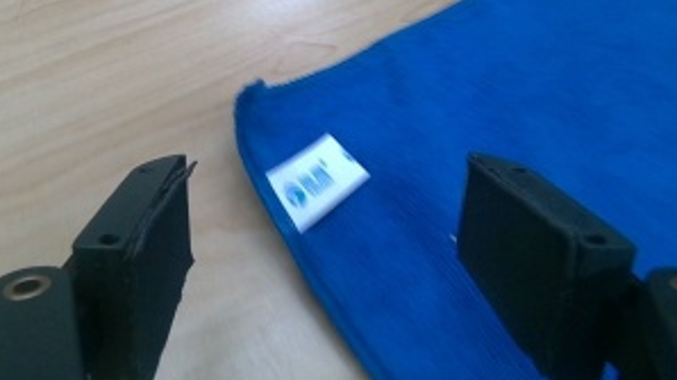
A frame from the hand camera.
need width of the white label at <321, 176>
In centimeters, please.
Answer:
Probably around 3.1 centimeters.
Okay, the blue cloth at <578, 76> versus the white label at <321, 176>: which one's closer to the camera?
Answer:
Should be the white label.
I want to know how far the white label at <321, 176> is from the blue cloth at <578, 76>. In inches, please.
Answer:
4.9 inches
